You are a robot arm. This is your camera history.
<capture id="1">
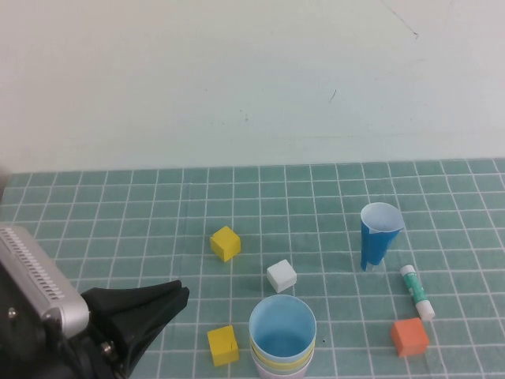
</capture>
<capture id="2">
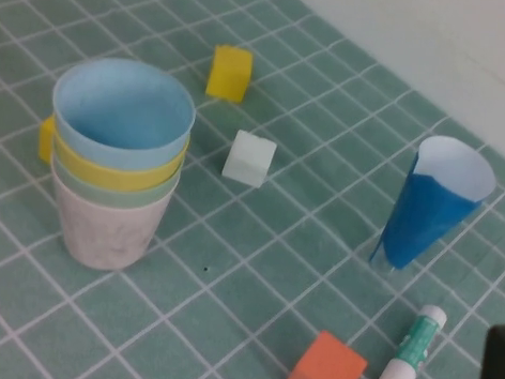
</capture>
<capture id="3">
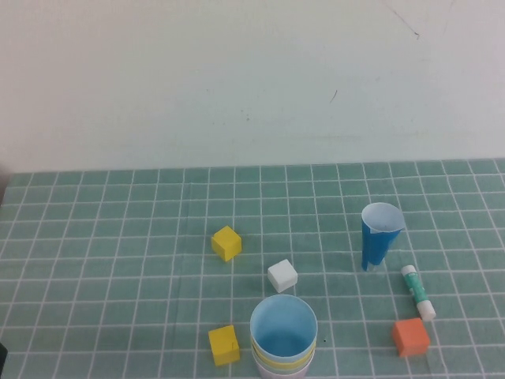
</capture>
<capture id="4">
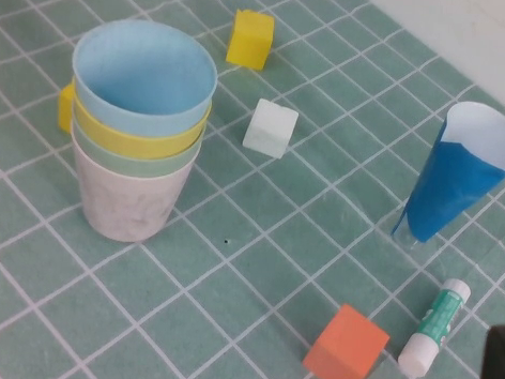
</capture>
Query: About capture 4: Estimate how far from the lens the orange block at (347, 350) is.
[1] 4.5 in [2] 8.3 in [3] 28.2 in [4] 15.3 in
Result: [4] 15.3 in
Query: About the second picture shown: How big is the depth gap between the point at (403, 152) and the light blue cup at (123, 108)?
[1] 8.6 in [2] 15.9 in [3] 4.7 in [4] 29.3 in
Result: [1] 8.6 in
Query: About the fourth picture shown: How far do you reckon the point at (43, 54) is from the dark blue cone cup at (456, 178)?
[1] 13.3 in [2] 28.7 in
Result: [1] 13.3 in
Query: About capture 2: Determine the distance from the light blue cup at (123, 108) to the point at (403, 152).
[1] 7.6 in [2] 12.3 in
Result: [2] 12.3 in
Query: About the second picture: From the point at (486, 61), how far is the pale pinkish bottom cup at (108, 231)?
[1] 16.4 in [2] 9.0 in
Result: [1] 16.4 in
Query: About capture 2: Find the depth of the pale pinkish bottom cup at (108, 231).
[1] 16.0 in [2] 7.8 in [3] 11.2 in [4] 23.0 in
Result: [1] 16.0 in
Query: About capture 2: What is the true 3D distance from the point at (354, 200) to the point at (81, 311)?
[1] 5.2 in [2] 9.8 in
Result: [2] 9.8 in
